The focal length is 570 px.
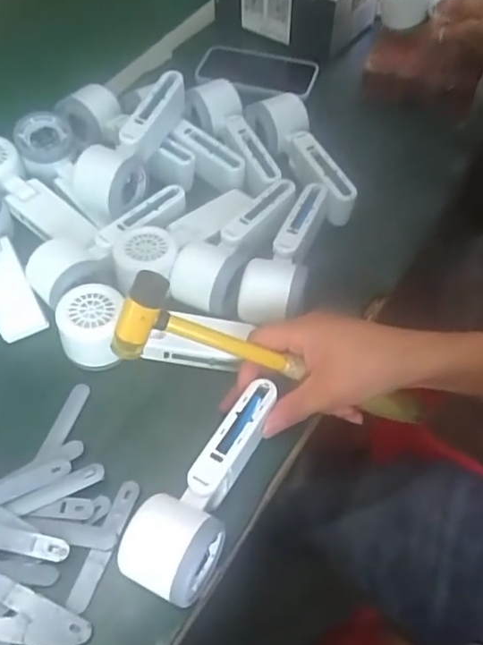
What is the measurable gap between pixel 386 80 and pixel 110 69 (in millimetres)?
719

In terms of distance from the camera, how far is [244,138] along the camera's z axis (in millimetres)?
596

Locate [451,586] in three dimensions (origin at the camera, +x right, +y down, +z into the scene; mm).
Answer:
(194, 244, 512)

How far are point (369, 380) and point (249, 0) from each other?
1.880 feet

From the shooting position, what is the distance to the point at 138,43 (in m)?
1.206

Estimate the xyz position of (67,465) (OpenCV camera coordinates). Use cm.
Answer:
(-13.1, 10.8, 42.4)

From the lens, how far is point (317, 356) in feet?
1.357

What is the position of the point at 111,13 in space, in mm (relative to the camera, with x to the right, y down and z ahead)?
(-234, -554, 1049)

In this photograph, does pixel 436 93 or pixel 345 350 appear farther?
pixel 436 93

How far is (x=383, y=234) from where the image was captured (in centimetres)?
58.0

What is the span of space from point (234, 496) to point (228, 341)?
115 millimetres

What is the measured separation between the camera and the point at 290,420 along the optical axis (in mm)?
426

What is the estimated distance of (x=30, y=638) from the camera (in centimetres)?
35.8

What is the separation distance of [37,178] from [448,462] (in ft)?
1.773

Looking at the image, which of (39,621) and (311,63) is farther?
(311,63)

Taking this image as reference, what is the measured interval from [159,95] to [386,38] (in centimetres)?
32.1

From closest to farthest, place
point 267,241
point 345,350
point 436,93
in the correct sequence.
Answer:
point 345,350 → point 267,241 → point 436,93

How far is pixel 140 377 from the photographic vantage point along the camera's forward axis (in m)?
0.481

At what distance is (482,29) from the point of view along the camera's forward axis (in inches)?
24.00

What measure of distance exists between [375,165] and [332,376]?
31.9cm

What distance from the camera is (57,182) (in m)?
0.580

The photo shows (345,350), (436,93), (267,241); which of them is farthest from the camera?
(436,93)

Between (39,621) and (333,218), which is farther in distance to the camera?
(333,218)
